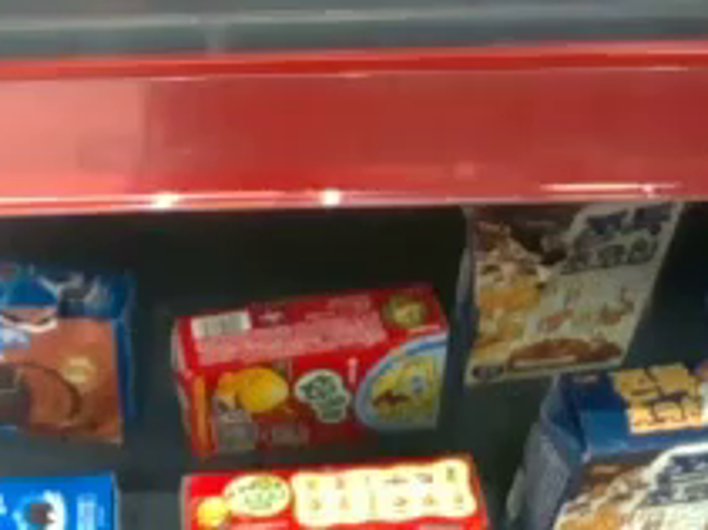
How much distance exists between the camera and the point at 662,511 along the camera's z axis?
1.779 ft

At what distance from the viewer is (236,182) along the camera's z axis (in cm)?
28.0

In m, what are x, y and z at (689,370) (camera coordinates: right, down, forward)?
(0.152, 0.049, 0.523)

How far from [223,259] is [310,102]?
387 mm

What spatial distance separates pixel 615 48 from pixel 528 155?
0.032 m

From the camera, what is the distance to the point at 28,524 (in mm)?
515

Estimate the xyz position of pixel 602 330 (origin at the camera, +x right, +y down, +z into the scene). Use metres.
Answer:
(0.145, 0.040, 0.673)

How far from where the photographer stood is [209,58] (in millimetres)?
268

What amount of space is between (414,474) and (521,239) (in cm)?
14.3

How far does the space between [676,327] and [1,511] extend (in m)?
0.408

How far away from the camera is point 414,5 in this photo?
277mm

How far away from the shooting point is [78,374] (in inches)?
24.18

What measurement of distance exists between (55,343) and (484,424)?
0.262m

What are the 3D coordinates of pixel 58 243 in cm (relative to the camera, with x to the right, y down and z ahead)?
(-17.4, -1.2, 63.3)

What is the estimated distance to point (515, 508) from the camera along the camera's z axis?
23.18 inches

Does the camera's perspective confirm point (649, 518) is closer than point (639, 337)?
Yes

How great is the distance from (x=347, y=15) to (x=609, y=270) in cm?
39.5

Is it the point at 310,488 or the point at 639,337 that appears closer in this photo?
the point at 310,488

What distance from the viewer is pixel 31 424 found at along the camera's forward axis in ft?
2.093

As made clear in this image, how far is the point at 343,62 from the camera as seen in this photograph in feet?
0.886
